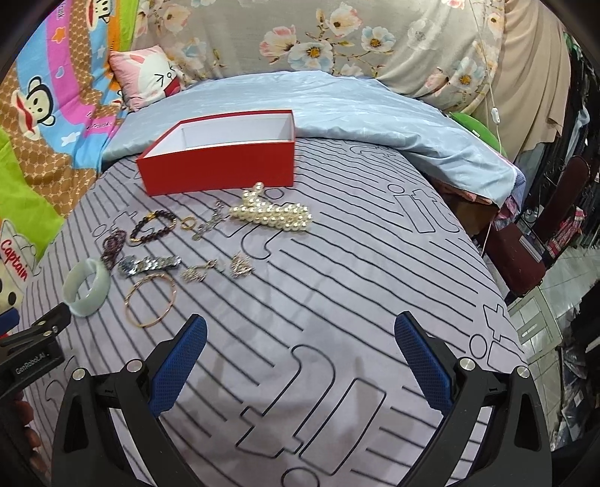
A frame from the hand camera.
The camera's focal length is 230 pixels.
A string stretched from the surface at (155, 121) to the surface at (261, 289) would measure 621 millimetres.
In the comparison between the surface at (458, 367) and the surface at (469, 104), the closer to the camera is the surface at (458, 367).
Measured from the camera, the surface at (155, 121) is 484 millimetres away.
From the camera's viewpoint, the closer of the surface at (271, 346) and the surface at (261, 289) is the surface at (271, 346).
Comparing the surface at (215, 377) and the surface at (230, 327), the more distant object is the surface at (230, 327).
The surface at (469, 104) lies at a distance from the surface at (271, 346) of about 1363 millimetres.
